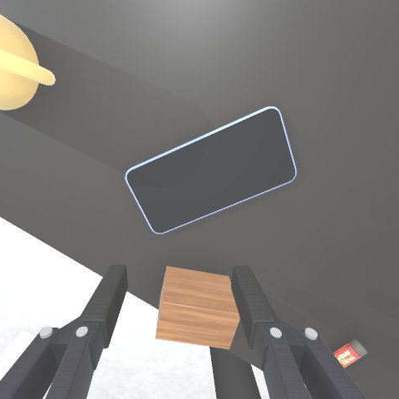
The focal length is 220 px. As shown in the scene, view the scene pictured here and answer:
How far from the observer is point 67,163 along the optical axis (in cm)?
20.6

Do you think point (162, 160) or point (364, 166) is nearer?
point (162, 160)

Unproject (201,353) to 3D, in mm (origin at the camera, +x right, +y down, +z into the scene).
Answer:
(4, 979, 1386)

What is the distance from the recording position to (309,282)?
27.4cm

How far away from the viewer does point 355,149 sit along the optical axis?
23.0 centimetres

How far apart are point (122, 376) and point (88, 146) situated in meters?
1.757

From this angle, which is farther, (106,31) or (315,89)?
(315,89)

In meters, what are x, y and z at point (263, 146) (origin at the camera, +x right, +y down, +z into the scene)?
(0.058, -0.050, 0.212)

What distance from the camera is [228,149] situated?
0.209 metres

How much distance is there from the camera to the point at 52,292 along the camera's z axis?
1162 mm

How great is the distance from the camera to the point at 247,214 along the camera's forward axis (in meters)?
0.240

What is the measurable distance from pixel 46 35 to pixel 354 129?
29.1 cm

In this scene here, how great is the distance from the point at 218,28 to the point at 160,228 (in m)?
0.189

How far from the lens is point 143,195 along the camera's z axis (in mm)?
214

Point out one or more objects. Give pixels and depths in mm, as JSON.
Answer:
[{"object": "phone", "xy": [214, 171], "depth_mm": 214}, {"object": "block", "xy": [197, 309], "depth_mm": 202}]

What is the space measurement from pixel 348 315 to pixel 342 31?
1.032 feet

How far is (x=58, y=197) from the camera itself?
215 millimetres
